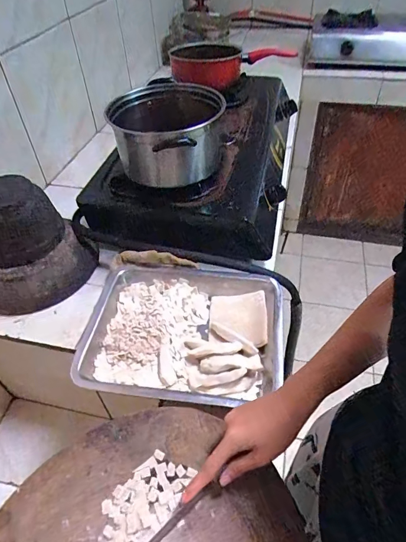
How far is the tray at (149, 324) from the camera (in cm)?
60.3
